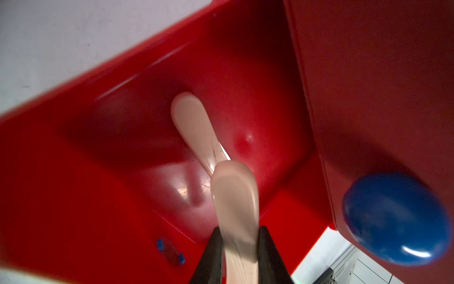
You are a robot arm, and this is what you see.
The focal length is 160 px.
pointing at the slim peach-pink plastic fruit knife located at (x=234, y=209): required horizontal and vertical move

0.000 m to the right and 0.025 m up in the tool frame.

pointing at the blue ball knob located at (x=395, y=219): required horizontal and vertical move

0.057 m to the right and 0.040 m up in the tool frame.

